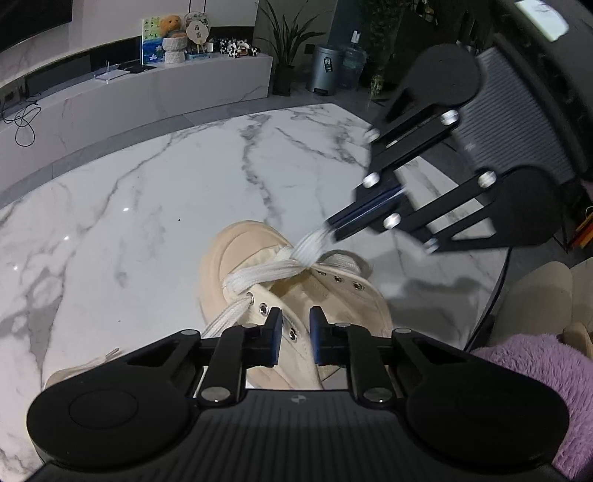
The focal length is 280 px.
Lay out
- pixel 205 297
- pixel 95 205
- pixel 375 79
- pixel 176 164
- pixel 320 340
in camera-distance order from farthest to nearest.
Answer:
pixel 375 79 > pixel 176 164 > pixel 95 205 > pixel 205 297 > pixel 320 340

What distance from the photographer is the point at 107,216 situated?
0.31 m

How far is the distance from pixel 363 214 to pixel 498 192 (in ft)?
0.29

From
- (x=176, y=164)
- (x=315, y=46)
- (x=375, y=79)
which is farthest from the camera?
(x=375, y=79)

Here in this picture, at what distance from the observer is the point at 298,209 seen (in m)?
0.38

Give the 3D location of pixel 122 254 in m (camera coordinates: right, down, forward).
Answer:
(-0.206, 0.008, 0.279)

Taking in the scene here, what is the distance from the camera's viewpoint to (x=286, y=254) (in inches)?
8.75

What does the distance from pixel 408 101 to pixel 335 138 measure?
0.43m

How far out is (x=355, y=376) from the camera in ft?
0.23

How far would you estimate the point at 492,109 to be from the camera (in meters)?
0.11

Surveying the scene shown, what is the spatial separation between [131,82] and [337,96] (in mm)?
1581

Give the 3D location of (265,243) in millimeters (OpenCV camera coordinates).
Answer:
(-29, -4, 246)

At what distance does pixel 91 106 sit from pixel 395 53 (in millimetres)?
2563

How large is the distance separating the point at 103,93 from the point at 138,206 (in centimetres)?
117.6

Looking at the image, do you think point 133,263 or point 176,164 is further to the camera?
point 176,164

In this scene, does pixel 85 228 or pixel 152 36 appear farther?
pixel 152 36

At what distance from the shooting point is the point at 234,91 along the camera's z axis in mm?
1498

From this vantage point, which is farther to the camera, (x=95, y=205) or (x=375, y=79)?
(x=375, y=79)

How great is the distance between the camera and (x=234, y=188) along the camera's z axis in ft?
1.27

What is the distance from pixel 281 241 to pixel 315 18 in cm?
219.8

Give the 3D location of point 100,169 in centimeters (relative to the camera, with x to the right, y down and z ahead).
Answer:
(-33.4, -13.4, 37.0)

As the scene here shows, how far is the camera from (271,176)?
421mm

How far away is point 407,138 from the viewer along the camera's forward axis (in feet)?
0.48
